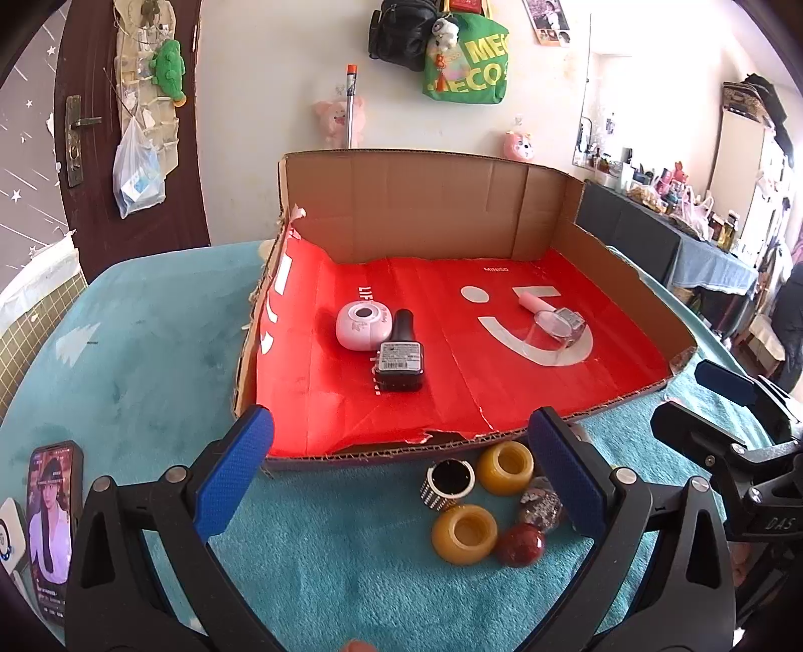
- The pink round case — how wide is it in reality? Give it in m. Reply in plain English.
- 0.045 metres
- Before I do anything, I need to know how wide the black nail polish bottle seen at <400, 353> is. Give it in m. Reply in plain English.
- Looks like 0.032 metres.
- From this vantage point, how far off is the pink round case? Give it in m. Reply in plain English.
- 0.241 metres.
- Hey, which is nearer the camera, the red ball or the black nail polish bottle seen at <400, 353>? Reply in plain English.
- Should be the red ball.
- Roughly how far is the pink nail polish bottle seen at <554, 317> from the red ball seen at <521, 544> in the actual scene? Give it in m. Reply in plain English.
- ~0.194 metres
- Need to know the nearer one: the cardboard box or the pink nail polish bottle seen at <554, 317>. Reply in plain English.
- The pink nail polish bottle sits closer.
